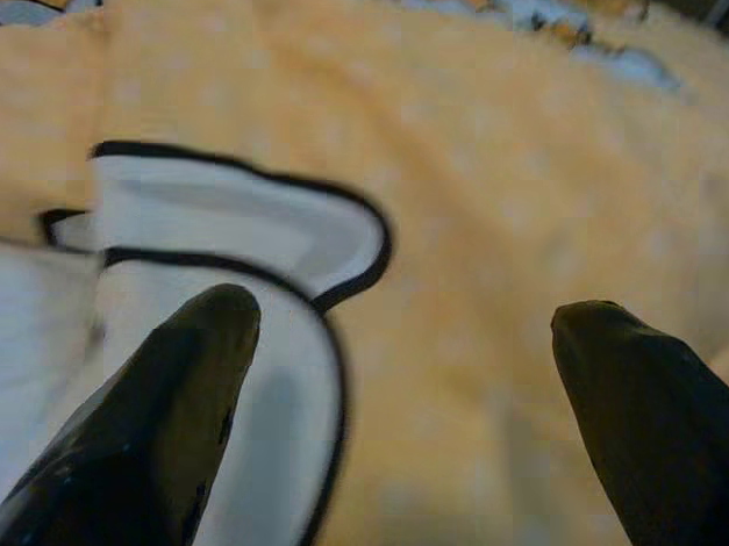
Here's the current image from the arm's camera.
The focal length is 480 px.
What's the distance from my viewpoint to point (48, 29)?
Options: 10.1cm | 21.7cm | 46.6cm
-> 21.7cm
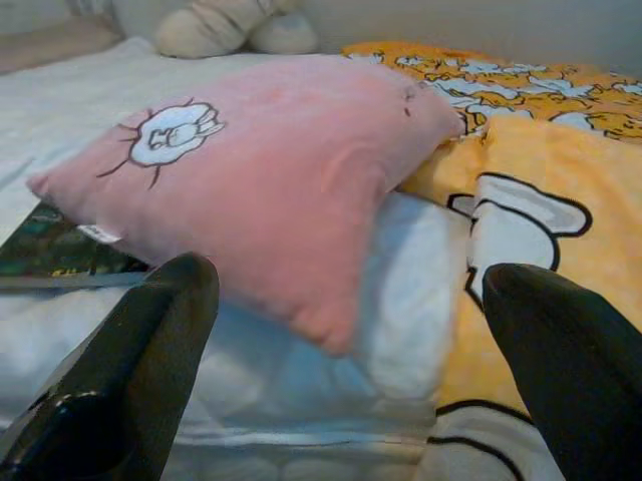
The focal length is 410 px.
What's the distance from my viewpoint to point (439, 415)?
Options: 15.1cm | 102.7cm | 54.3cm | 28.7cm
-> 28.7cm
